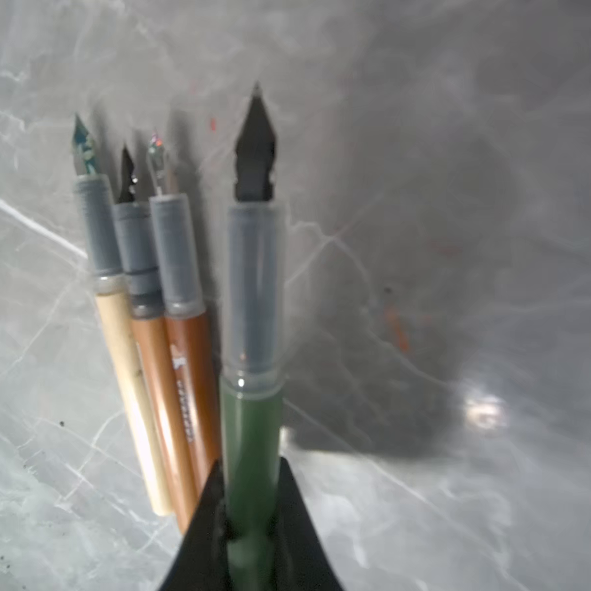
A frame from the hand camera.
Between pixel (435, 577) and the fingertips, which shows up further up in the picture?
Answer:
the fingertips
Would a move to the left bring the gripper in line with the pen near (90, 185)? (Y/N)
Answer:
Y
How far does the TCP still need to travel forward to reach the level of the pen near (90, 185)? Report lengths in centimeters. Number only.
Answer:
3.3
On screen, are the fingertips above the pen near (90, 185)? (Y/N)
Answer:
N
